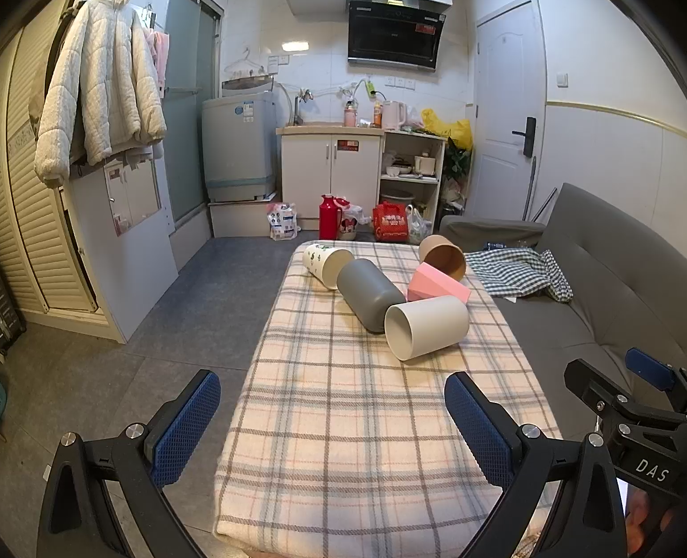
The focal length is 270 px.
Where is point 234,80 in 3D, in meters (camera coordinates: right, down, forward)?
(-0.858, -1.651, 1.674)

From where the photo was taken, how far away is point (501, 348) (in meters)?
0.36

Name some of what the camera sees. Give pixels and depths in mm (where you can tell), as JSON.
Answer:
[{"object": "louvred wardrobe", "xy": [13, 213]}, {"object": "washing machine", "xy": [239, 142], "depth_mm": 1614}, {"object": "pink faceted cup", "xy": [437, 284], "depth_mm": 410}, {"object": "cream cup", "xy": [425, 327], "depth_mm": 314}, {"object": "white printed cup", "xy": [326, 262], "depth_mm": 445}, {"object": "plaid-covered table", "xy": [341, 427], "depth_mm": 255}]

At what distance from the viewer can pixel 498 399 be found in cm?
28.2

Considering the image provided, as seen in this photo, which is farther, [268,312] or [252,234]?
[252,234]

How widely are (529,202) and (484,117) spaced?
1.00m

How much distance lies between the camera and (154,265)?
3.895 ft

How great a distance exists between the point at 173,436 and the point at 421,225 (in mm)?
1982

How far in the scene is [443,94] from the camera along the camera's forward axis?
1.85 metres

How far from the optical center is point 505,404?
0.27m

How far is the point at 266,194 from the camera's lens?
187.6 centimetres

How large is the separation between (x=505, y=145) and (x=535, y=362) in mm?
1553

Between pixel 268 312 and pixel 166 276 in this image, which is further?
pixel 166 276

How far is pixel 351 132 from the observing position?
1714mm

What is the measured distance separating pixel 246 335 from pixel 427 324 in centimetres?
92.8

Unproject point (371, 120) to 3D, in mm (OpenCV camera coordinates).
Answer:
(242, -1324, 1993)

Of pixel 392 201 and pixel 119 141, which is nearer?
pixel 119 141

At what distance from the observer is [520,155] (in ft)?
4.29
